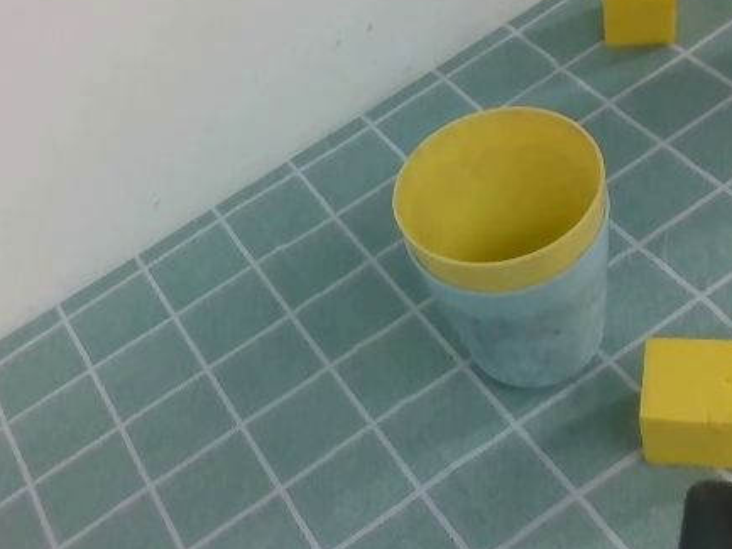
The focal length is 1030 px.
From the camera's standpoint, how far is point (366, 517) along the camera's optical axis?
0.41 metres

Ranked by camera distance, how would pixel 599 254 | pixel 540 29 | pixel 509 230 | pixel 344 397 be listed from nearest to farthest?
pixel 599 254 < pixel 509 230 < pixel 344 397 < pixel 540 29

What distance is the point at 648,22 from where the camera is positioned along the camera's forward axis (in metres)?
0.53

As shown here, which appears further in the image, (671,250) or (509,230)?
(671,250)

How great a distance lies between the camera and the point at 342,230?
1.712 feet

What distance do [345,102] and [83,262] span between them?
16.5 cm

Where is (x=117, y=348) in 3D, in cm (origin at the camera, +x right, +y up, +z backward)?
(-12.4, -3.7, -51.3)

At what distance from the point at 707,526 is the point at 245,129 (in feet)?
1.51

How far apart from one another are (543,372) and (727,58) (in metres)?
0.21

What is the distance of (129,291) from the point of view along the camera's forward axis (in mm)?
536

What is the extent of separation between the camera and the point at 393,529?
409 millimetres

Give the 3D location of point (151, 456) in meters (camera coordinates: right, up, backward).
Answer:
(-0.097, -0.083, -0.465)

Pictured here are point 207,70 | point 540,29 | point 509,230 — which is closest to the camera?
point 509,230

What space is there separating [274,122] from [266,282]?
0.302 ft

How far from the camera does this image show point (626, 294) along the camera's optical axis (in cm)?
44.9

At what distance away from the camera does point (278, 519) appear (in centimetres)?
42.7

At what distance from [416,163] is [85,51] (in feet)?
0.58

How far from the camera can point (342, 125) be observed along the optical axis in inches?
22.52

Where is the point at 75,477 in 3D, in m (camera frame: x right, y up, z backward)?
(-0.133, -0.093, -0.470)

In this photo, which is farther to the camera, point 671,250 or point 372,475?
point 671,250

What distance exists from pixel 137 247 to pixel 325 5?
161 millimetres

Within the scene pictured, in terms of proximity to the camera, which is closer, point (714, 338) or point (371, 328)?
point (714, 338)

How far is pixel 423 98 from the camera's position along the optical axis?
0.57 metres
